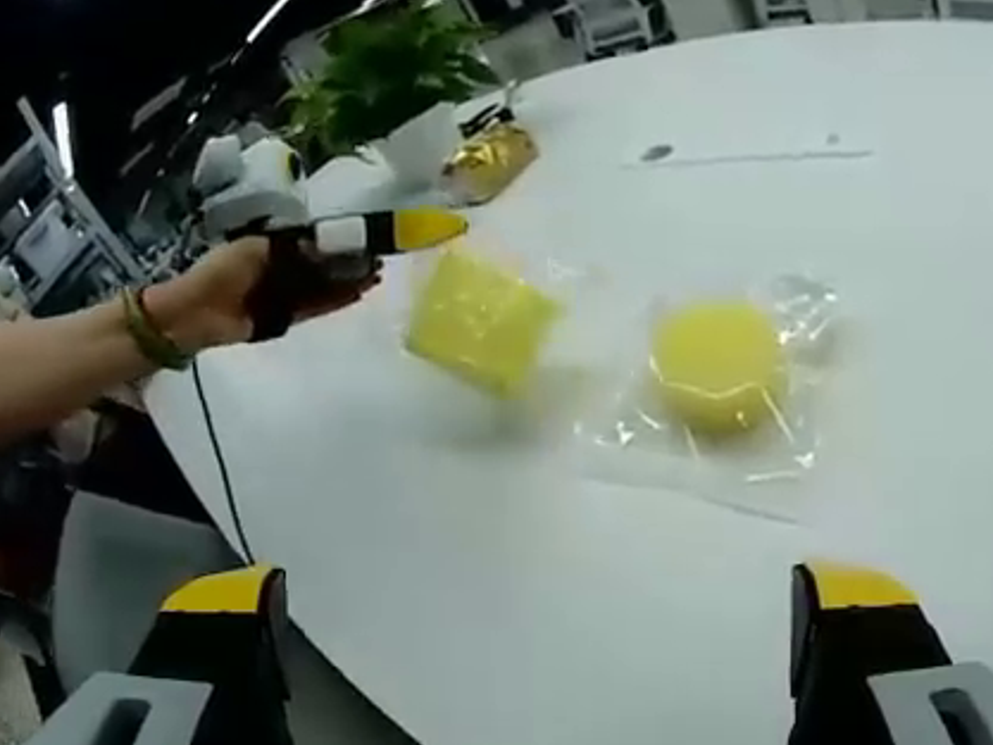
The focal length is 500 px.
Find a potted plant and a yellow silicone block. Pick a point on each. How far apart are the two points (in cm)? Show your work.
Potted plant: at (403, 63), depth ≈ 69.3 cm
Yellow silicone block: at (482, 324), depth ≈ 33.0 cm
Offset across the image ≈ 48.4 cm
Depth offset = 69.3 - 33.0 = 36.3 cm
Total distance = √(offset across the image² + depth offset²) = √(48.4² + 36.3²) = 60.5 cm
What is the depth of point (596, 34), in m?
2.973
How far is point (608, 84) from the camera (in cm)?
88.6
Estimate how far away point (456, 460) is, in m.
0.354
